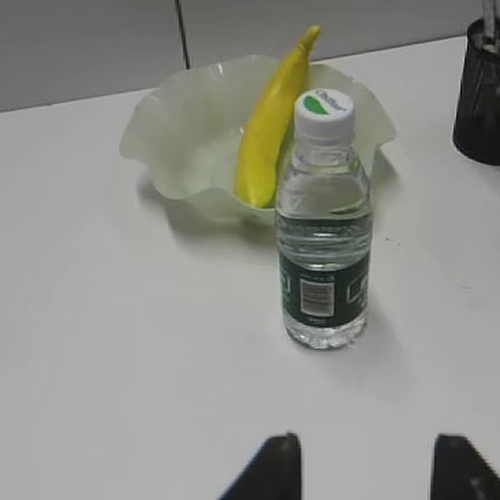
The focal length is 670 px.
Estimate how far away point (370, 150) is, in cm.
55.1
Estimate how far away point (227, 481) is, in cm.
38.7
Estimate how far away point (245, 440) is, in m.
0.41
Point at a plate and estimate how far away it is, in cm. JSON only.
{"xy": [179, 137], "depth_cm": 58.1}
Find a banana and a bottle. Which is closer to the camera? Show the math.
Banana: pixel (271, 111), depth ≈ 56.7 cm
Bottle: pixel (324, 226), depth ≈ 37.9 cm
Depths: 37.9 < 56.7
Answer: bottle
